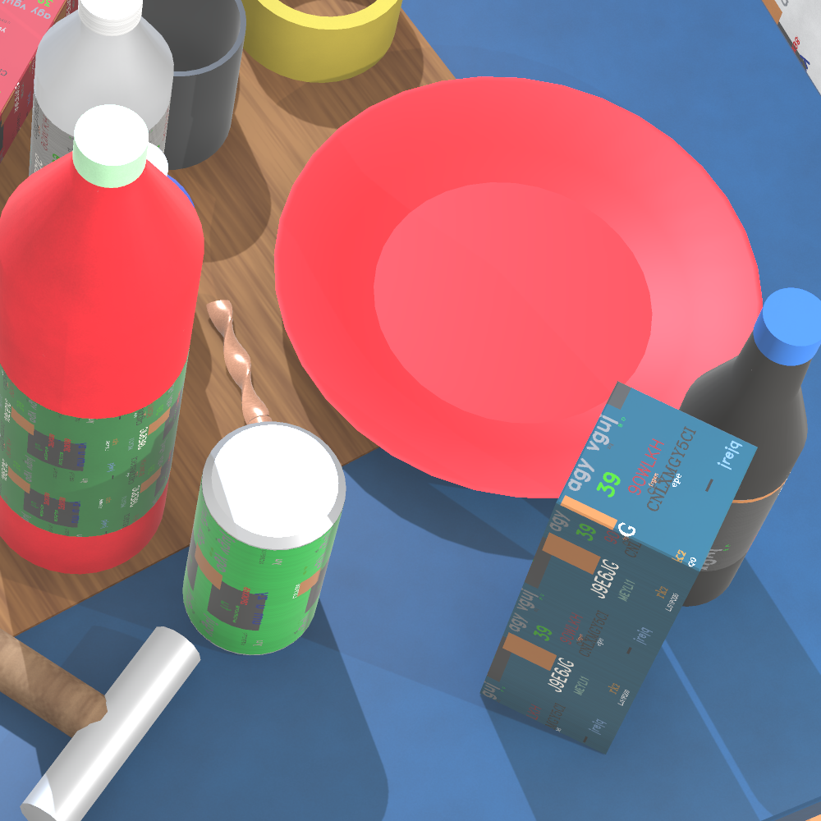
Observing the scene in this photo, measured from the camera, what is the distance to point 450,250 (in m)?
1.551

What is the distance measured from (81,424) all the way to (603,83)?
0.452m

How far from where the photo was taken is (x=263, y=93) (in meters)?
1.589

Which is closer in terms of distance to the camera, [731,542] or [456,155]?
[731,542]

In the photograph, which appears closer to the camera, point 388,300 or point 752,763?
point 752,763

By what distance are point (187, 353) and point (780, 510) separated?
356 mm

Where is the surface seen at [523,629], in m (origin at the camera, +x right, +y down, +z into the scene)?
(0.052, 0.101, 1.362)

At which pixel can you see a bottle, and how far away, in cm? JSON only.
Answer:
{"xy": [93, 346], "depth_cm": 124.5}

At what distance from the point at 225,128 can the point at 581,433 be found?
252mm

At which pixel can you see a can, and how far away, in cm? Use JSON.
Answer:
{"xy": [262, 537], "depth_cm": 132.2}

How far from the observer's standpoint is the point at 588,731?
141.5cm

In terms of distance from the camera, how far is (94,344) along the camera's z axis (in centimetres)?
124.3

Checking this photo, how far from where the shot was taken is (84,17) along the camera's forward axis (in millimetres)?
1378

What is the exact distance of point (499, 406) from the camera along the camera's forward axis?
1.508 meters

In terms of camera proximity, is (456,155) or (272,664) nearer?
(272,664)

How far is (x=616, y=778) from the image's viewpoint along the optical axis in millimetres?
1422

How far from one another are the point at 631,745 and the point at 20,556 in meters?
0.311

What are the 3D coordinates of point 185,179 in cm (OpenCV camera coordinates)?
(-11.9, -12.2, 155.4)

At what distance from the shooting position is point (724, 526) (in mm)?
1398
